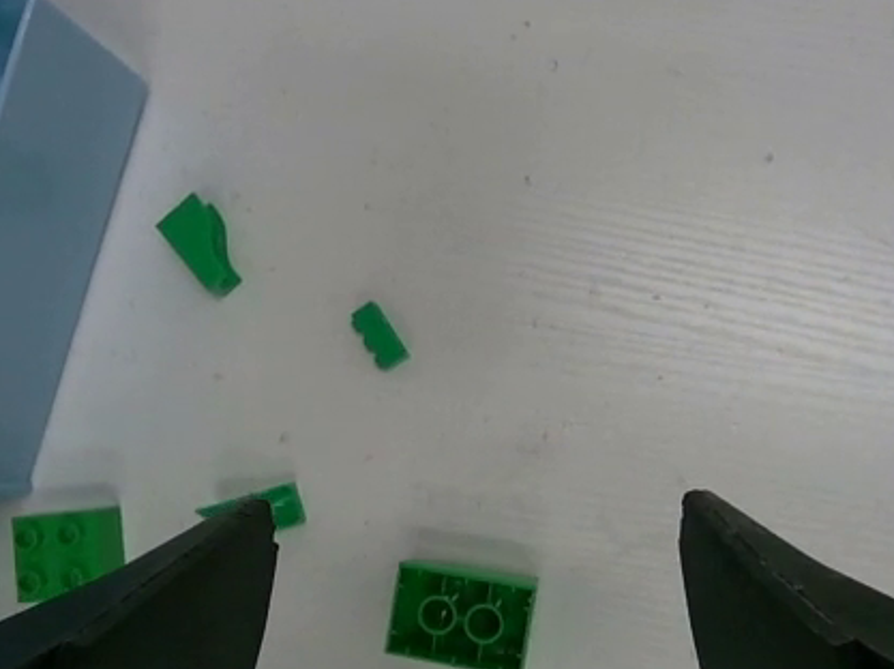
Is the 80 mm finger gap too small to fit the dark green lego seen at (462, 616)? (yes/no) no
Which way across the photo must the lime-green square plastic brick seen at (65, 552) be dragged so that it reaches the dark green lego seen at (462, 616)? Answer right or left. right
